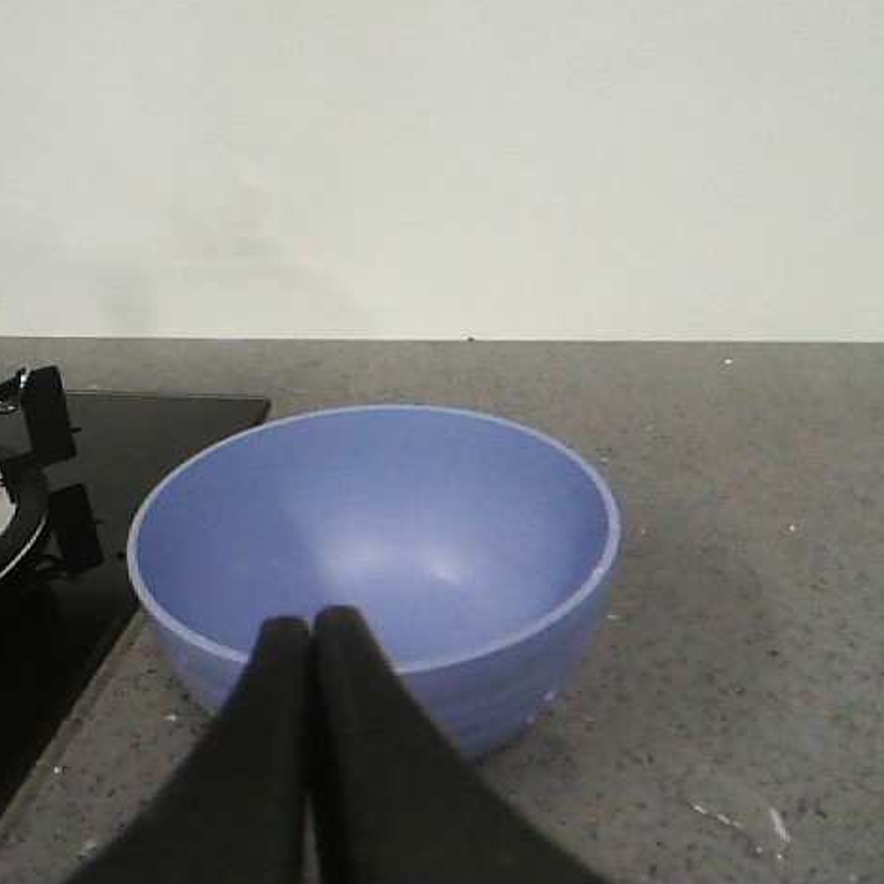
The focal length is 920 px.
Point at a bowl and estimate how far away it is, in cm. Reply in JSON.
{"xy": [453, 523], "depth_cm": 35.3}
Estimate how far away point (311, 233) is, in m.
0.585
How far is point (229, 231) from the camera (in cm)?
59.4
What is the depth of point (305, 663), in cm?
9.7
